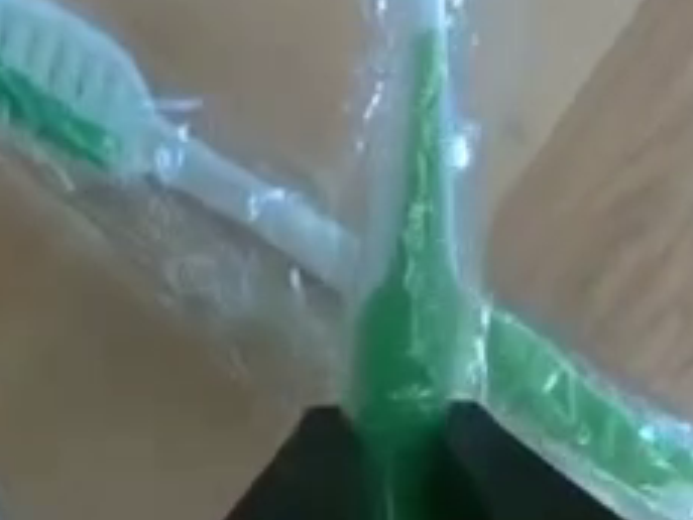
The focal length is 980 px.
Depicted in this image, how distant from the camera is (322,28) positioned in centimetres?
11.4

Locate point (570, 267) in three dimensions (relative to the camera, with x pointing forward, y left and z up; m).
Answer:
(0.134, -0.030, -0.001)

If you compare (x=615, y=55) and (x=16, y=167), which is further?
(x=615, y=55)

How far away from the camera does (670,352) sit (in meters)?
0.144

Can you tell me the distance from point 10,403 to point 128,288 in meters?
0.019

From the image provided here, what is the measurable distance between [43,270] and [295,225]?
1.16 inches

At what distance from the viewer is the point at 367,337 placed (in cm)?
12.3

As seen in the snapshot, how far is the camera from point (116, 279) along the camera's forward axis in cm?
11.1

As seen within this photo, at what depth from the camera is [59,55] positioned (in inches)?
4.08

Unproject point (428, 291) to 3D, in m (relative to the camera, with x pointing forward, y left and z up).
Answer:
(0.124, -0.010, -0.004)

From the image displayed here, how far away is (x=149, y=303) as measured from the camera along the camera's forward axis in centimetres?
11.3

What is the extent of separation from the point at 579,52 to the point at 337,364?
0.051 metres

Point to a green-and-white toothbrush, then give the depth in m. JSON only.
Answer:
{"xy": [397, 71], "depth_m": 0.119}

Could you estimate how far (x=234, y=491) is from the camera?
122 mm

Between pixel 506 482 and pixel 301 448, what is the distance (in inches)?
0.78

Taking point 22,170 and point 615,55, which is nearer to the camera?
point 22,170

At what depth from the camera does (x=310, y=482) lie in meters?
0.084
